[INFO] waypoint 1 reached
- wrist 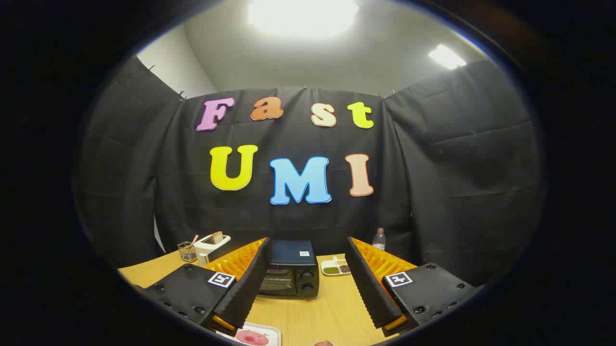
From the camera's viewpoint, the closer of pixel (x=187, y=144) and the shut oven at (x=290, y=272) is the shut oven at (x=290, y=272).
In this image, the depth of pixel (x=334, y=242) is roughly 87cm.
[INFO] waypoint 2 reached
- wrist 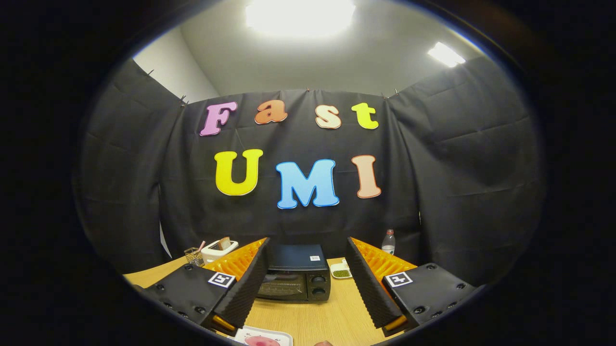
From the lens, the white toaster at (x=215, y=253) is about 45cm away.
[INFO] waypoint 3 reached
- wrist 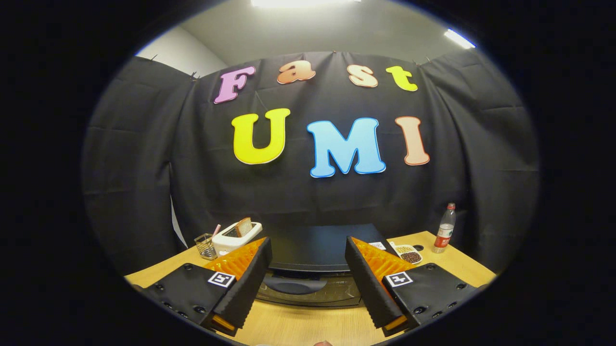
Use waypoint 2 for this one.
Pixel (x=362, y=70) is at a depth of 169cm.
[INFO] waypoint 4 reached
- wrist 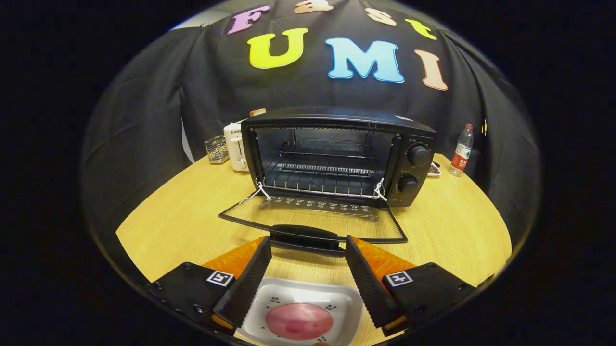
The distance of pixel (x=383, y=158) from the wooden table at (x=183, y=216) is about 48cm.
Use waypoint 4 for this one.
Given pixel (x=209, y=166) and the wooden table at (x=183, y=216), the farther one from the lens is pixel (x=209, y=166).
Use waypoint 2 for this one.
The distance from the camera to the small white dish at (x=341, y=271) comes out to 56cm.
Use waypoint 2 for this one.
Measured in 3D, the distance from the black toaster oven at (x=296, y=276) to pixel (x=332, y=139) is 91cm.
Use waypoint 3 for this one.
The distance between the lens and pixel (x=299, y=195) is 71cm.
